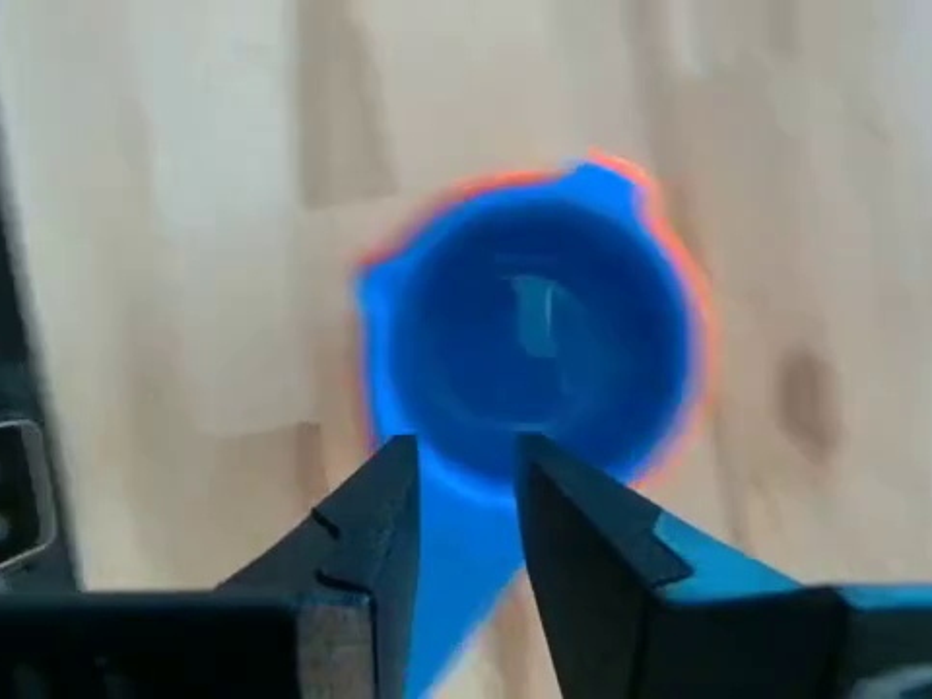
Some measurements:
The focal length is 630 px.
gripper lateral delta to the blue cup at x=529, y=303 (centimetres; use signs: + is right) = 1.9
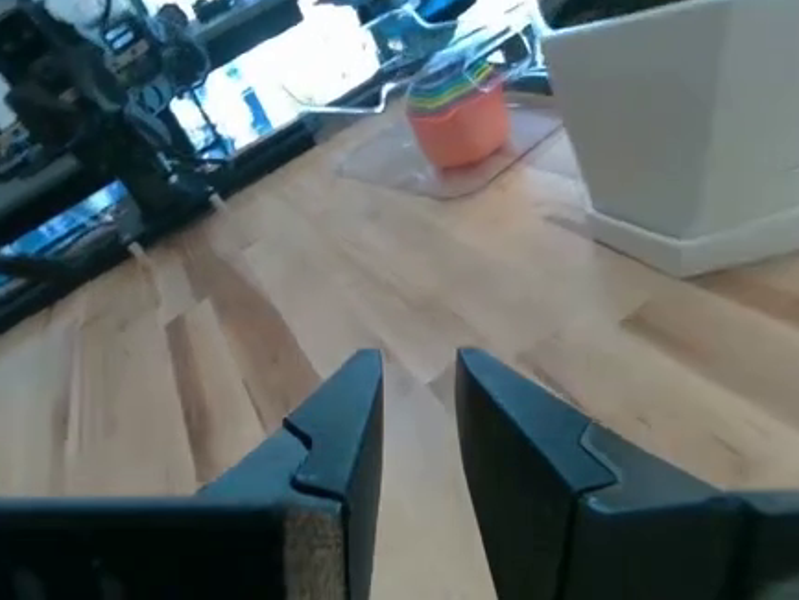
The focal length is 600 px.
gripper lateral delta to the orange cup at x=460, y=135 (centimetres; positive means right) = 6.4
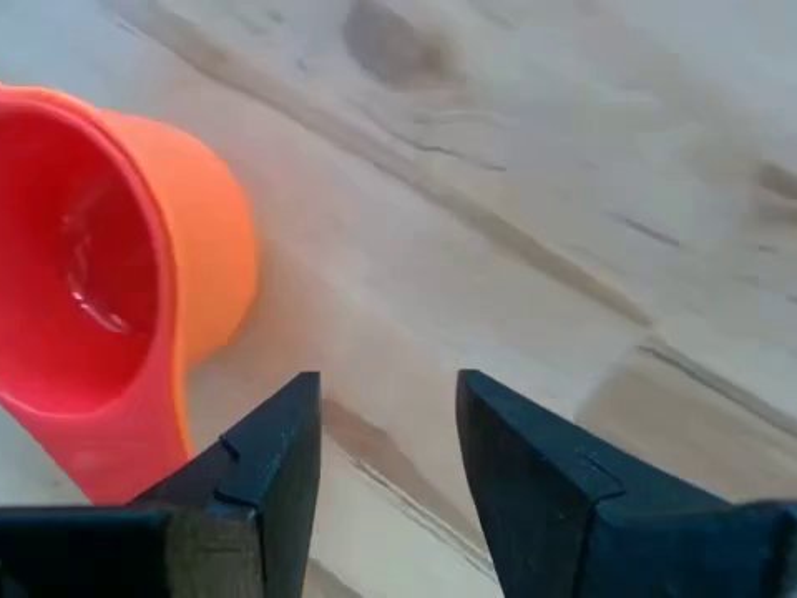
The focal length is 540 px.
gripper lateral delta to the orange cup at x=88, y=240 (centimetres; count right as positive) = -9.6
